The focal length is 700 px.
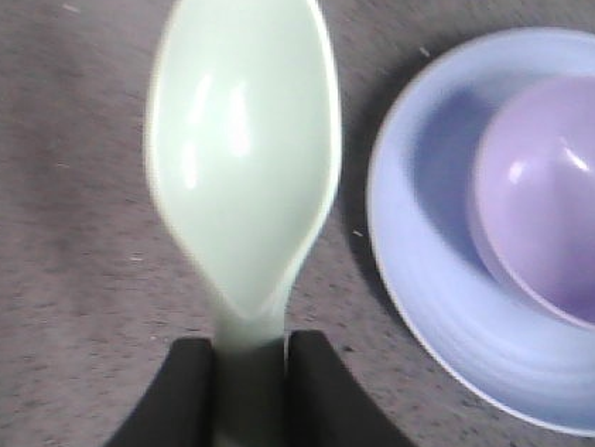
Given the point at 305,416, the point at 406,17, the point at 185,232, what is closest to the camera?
the point at 305,416

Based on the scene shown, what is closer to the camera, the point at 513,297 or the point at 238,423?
the point at 238,423

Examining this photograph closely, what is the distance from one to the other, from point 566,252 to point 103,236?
248 mm

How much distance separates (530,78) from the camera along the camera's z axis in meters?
0.410

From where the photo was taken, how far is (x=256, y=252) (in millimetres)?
124

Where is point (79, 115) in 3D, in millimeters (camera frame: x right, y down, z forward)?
(-122, -61, 385)

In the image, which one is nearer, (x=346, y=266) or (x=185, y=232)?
(x=185, y=232)

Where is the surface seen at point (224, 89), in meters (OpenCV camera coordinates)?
(-0.014, -0.025, 0.128)

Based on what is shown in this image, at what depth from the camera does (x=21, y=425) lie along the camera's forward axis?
0.337m

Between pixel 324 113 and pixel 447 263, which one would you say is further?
pixel 447 263

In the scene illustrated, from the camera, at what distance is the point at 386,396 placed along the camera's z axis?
14.41 inches

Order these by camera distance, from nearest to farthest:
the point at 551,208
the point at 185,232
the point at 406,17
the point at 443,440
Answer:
the point at 185,232 < the point at 443,440 < the point at 551,208 < the point at 406,17

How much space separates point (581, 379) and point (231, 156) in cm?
30.8

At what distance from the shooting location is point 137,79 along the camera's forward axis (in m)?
0.395

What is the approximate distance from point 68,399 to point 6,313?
0.180ft

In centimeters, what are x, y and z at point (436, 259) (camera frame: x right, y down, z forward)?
(7.3, 1.9, 37.8)

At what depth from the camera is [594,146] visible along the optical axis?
399mm

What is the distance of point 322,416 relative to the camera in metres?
0.091

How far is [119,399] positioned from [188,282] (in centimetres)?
6.8

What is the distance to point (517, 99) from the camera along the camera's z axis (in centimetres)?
35.7

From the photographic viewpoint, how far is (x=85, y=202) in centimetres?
37.2

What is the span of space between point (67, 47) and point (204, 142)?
0.305 meters

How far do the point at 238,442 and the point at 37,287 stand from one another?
0.903 feet
